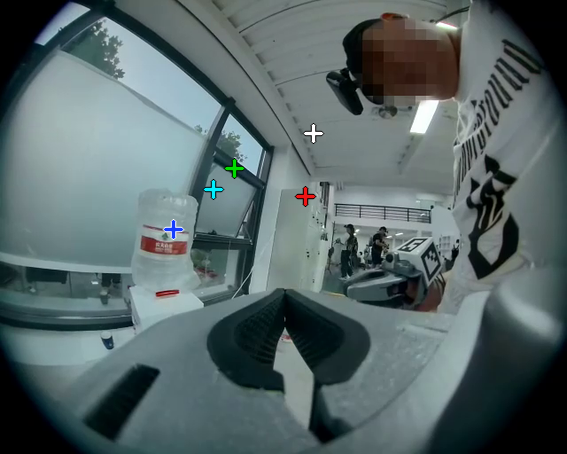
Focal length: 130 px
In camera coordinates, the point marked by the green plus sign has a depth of 133 cm.
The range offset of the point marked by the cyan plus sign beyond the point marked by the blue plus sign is 81 cm.
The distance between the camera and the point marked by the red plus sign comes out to 160 cm.
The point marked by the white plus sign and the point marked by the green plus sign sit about 144 cm from each other.
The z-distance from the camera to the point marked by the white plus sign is 189 cm.
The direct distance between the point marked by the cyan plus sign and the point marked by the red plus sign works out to 105 cm.
